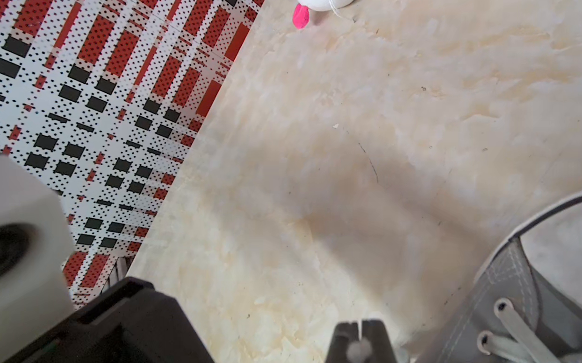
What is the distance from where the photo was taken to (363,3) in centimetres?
34.0

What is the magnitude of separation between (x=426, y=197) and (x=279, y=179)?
0.608 ft

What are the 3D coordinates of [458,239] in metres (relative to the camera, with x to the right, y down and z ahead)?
(0.111, 0.036, 0.192)

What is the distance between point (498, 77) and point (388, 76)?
0.10 meters

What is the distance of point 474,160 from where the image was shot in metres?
0.20

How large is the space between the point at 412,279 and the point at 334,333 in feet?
0.46

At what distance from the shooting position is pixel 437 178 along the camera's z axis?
21.5 centimetres

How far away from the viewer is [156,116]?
24.22 inches

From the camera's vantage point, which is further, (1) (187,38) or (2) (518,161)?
(1) (187,38)

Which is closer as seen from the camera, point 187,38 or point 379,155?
point 379,155

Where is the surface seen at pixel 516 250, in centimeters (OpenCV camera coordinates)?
(10.6, 3.1, 13.0)

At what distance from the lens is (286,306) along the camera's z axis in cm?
30.1

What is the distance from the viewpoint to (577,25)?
16.6 centimetres

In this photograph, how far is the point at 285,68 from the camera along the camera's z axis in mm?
429

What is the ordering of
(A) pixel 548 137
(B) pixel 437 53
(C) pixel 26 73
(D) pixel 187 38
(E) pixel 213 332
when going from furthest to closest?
(D) pixel 187 38 > (C) pixel 26 73 > (E) pixel 213 332 > (B) pixel 437 53 > (A) pixel 548 137

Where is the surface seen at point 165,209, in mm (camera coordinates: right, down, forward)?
(-203, 43, 591)

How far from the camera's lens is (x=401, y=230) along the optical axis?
227 mm

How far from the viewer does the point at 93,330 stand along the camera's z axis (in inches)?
5.64

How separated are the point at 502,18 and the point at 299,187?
0.23m

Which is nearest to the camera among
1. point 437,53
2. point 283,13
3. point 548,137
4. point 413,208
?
point 548,137

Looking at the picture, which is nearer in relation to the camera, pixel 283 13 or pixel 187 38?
pixel 283 13

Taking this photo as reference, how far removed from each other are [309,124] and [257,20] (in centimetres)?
28.5

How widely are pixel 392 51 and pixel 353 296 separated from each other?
8.32 inches
